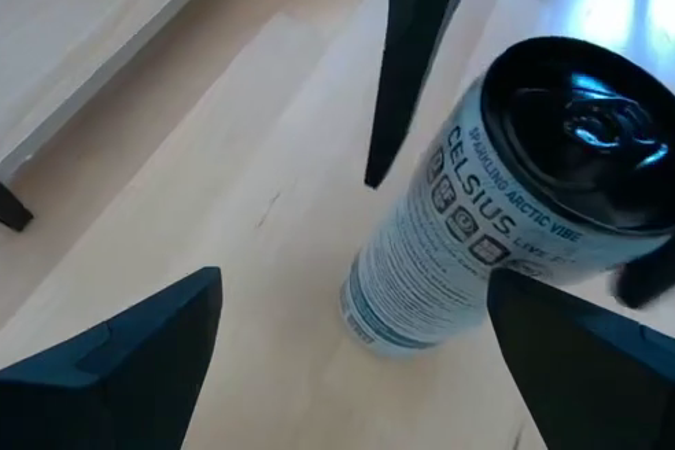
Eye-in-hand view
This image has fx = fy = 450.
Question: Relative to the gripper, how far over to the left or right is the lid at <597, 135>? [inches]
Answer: 2.1 inches right

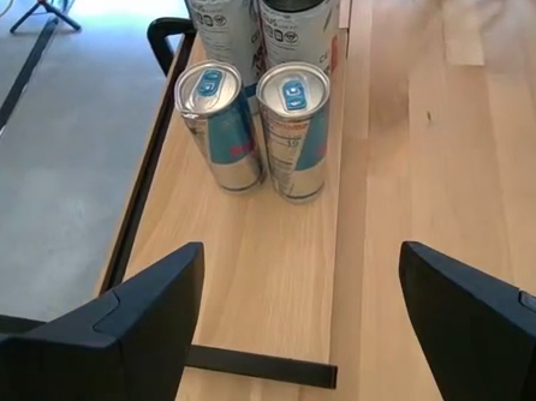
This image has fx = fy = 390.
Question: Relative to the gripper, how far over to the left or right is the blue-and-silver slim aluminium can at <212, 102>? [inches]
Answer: 1.9 inches left

